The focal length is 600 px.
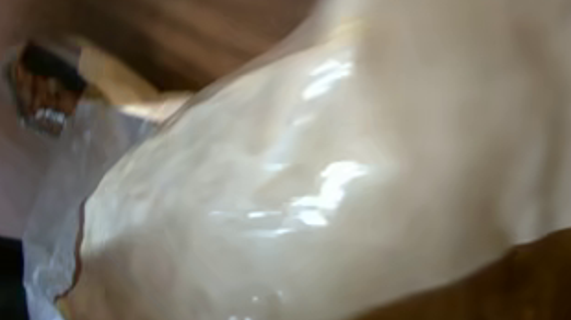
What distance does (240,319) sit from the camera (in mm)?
108

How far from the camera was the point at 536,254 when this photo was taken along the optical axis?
0.307ft

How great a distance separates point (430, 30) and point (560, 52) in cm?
2.0

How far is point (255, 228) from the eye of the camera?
10.4 cm

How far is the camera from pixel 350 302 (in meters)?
0.098

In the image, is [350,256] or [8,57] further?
[8,57]

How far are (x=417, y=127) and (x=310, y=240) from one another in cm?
2.6

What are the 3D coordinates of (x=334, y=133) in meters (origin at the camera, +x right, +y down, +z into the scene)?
(0.008, -0.004, 0.095)

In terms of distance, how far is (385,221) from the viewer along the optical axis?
9.4cm

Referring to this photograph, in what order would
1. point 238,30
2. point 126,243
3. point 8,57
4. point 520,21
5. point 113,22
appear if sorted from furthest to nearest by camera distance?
point 8,57, point 113,22, point 238,30, point 126,243, point 520,21

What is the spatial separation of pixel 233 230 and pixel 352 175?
0.025 meters

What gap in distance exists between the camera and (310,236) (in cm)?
9.9

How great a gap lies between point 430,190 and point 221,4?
0.080 m

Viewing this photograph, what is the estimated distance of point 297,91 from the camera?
0.098 m

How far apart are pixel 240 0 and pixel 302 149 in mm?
58

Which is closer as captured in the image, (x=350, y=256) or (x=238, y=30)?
(x=350, y=256)

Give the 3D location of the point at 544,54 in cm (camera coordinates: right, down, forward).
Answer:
(3.9, -1.6, 8.7)

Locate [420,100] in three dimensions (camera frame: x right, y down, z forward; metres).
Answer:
(0.021, -0.009, 0.090)

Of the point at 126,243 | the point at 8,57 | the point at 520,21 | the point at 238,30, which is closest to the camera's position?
the point at 520,21

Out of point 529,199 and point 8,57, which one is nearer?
point 529,199

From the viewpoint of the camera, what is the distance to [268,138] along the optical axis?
10.2 cm

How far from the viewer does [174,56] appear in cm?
16.8

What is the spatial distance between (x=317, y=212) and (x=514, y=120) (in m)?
0.034
